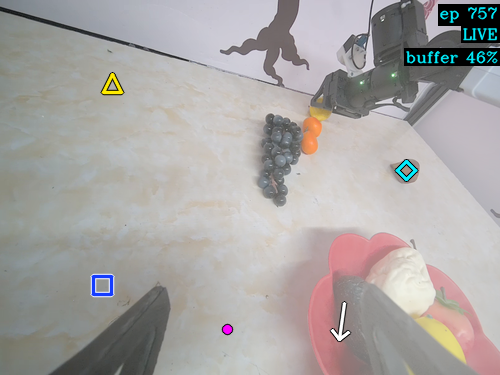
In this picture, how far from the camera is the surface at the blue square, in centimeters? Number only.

20.7

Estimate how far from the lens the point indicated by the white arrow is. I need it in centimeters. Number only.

23.5

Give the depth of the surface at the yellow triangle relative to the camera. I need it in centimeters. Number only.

36.3

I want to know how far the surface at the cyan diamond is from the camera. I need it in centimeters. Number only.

45.1

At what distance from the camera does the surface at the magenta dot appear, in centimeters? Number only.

21.7

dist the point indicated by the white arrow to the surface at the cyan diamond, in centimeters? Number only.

38.5

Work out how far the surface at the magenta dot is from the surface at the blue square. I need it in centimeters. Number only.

12.5

